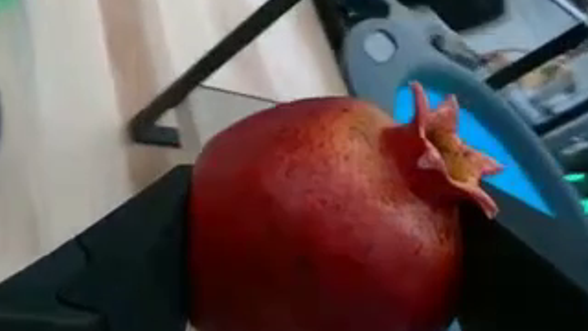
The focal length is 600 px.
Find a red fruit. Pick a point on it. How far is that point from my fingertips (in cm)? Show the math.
Where the fingertips would meet: pixel (319, 192), depth ≈ 10.9 cm
Red fruit: pixel (327, 186), depth ≈ 8.5 cm
Forward = object depth − fingertip depth = 8.5 − 10.9 = -2.4 cm
Right of the fingertips ≈ -0.1 cm
Down from the fingertips ≈ -0.5 cm
Straight-line distance = √(forward² + right² + down²) = √((-2.4)² + (-0.1)² + (-0.5)²) = 2.5 cm
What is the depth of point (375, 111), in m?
0.100
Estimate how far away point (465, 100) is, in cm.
31.2
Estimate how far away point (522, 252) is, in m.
0.074
